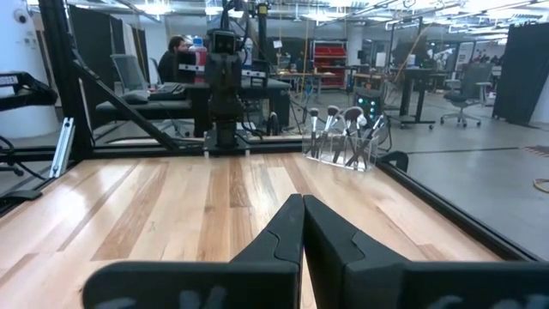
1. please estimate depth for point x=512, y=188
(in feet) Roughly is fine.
8 feet
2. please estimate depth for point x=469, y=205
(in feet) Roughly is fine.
7 feet
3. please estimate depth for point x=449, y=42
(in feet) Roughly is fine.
14 feet
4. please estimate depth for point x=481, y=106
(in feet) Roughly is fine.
16 feet
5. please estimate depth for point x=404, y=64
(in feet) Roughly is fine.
15 feet
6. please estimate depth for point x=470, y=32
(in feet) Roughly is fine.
14 feet
